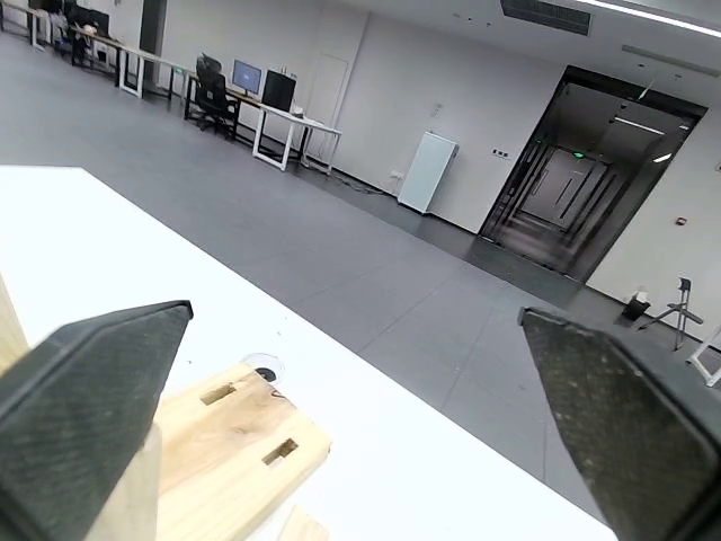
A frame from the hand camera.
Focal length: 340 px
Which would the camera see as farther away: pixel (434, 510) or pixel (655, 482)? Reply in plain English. From the camera's viewpoint, the farther of pixel (434, 510) and pixel (655, 482) is pixel (434, 510).
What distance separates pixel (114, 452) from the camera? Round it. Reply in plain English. From the viewpoint of this photo, pixel (114, 452) is 7 centimetres away.
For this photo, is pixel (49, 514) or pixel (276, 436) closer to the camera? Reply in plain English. Of pixel (49, 514) and pixel (276, 436), the shallower in depth is pixel (49, 514).
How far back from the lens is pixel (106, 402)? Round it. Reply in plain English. The picture puts pixel (106, 402) at a depth of 6 centimetres.
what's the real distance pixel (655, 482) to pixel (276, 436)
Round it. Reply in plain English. A straight line from pixel (655, 482) to pixel (276, 436) would be 31 centimetres long.
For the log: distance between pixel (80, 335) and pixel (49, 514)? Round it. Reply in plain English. The vector from pixel (80, 335) to pixel (49, 514) has a length of 3 centimetres.
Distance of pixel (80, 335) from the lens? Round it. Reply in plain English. The camera's distance to pixel (80, 335) comes out to 6 centimetres.
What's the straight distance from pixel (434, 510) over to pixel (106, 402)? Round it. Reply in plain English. The distance from pixel (434, 510) to pixel (106, 402) is 35 centimetres.
